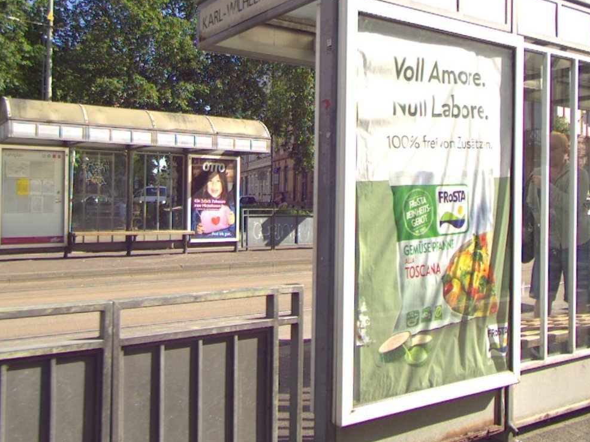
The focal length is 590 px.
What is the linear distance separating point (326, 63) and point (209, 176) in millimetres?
10635

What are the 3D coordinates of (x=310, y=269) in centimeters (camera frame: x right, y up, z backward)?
(29, -90, -1165)

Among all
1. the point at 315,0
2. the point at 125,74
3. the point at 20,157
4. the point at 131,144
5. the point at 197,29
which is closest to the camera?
the point at 315,0

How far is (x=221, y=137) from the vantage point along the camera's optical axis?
11795 millimetres

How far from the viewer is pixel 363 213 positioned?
2.76 meters

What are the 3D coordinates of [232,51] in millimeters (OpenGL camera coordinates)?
(-415, 1089, -3865)

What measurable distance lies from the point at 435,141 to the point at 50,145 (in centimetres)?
964

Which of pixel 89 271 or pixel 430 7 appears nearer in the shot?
pixel 430 7

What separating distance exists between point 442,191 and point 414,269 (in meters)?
0.43

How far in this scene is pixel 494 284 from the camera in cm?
337

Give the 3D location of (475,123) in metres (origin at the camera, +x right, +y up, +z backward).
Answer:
(0.97, 0.51, -3.27)

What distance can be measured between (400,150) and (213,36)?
1.37 m

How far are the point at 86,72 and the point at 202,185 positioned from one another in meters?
11.6

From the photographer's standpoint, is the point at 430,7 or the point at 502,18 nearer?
the point at 430,7

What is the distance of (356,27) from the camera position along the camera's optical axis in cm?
274

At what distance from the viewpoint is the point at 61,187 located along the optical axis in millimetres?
11121

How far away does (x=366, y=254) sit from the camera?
278 cm

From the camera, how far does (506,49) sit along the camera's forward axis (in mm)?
3332

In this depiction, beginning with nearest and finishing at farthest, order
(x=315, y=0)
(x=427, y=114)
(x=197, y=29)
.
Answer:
(x=315, y=0)
(x=427, y=114)
(x=197, y=29)

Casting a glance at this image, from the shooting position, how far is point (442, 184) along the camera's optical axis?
3.05 metres

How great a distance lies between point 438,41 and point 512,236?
44.5 inches

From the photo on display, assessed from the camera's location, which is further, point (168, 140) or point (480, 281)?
point (168, 140)

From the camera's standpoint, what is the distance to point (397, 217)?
2889 mm
